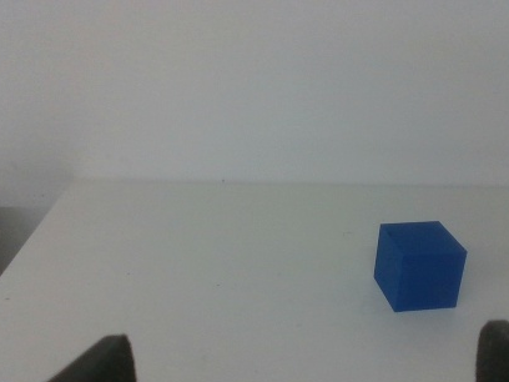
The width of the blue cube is 7.4 cm.
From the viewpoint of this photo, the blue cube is 42.2 cm away.
